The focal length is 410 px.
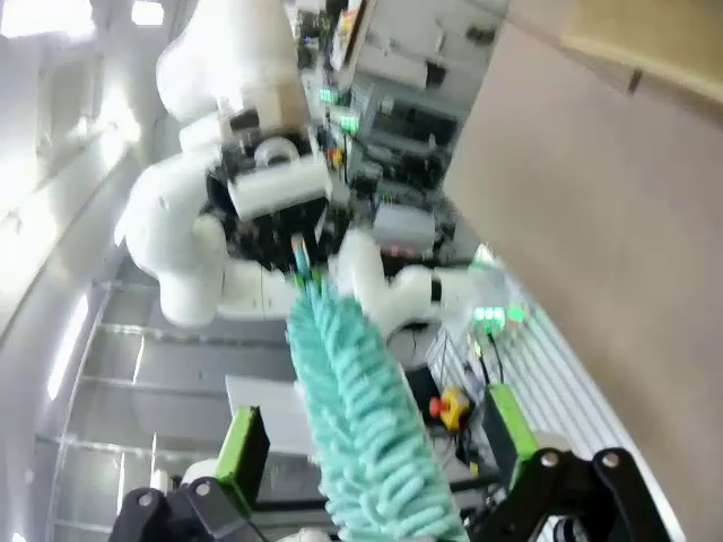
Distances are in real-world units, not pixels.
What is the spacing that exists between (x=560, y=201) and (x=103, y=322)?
3.792m

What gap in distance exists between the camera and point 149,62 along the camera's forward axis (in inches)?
137.39

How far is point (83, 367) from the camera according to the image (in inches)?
107.64

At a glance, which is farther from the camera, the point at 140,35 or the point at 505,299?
the point at 140,35

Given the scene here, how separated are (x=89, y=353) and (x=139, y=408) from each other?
0.737 m

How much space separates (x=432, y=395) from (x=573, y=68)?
0.874 meters

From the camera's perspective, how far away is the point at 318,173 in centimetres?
31.2

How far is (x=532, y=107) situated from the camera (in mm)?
656

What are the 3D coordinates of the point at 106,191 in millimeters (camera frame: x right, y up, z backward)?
(-2389, 824, -3219)

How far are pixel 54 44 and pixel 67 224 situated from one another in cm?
136.0

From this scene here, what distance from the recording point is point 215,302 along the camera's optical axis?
659mm

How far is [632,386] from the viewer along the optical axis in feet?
1.427

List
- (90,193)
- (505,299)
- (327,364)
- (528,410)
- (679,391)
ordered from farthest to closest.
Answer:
(90,193) → (505,299) → (528,410) → (679,391) → (327,364)

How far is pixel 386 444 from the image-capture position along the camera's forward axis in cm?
23.3

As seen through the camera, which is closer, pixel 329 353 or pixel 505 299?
pixel 329 353

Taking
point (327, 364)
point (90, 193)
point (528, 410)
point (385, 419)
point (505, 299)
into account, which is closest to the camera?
point (385, 419)

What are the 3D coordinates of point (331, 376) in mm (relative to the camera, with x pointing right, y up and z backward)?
(-23, -73, -299)

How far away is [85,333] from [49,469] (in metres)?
1.375

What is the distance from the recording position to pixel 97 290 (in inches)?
133.21

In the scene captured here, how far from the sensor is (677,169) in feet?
1.268

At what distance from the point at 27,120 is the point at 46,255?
98.0cm

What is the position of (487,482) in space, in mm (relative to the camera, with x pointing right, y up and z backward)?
(221, -359, -633)
